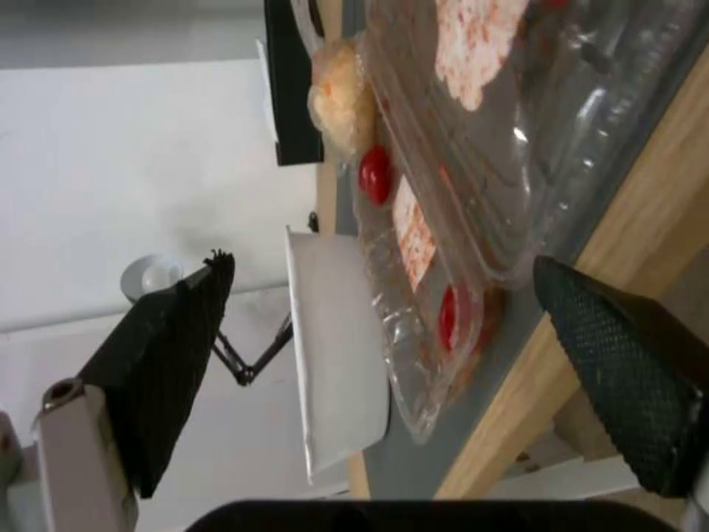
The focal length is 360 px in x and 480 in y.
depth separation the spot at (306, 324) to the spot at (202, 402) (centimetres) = 81
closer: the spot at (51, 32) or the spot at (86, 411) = spot at (86, 411)
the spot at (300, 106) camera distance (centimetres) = 70
